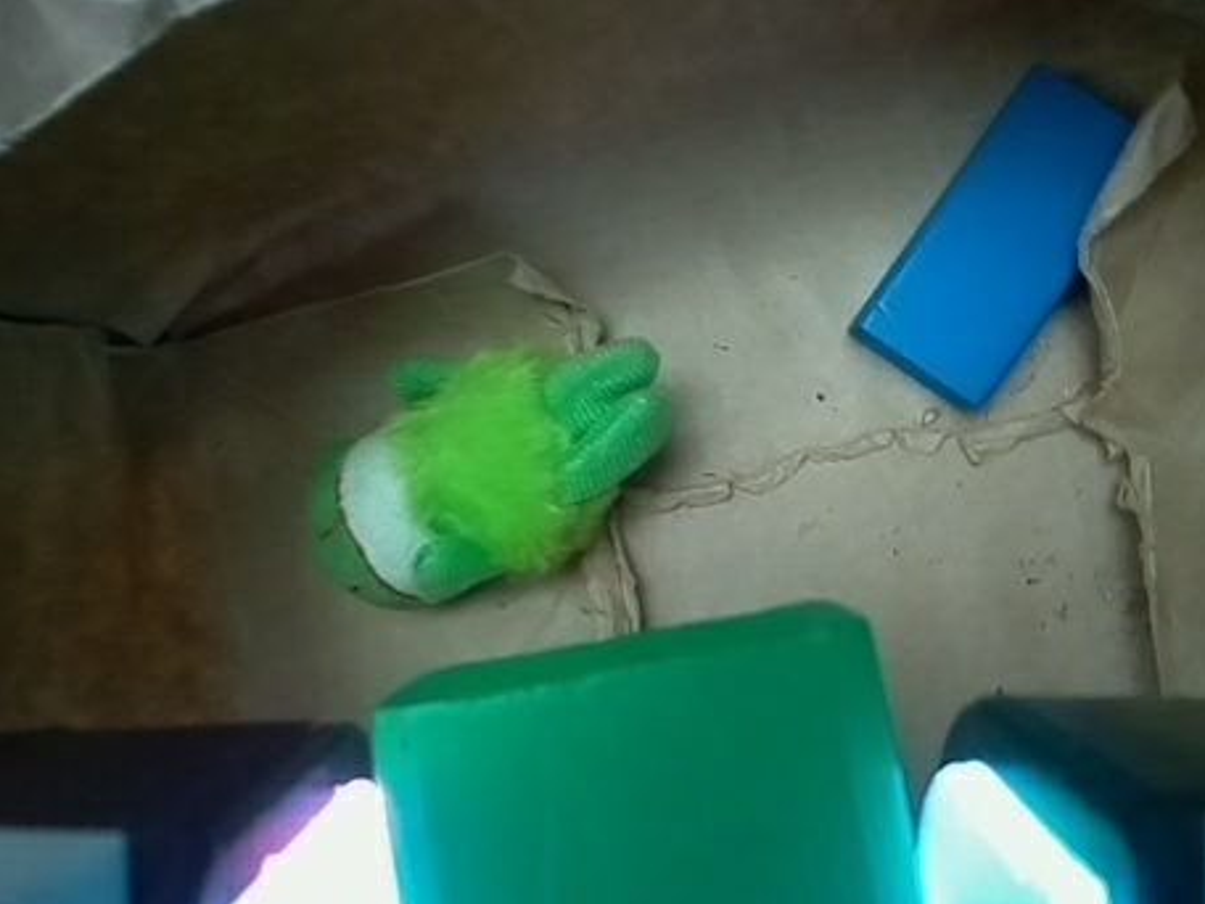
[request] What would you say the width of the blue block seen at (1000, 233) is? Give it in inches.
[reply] About 1.3in.
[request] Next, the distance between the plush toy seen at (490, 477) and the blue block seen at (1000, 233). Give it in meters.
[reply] Just about 0.116m.
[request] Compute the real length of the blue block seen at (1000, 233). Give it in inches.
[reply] It comes to about 2.8in.
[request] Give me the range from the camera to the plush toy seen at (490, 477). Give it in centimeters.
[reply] 16.5cm or so.
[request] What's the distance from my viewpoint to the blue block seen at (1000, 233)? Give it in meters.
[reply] That's 0.179m.
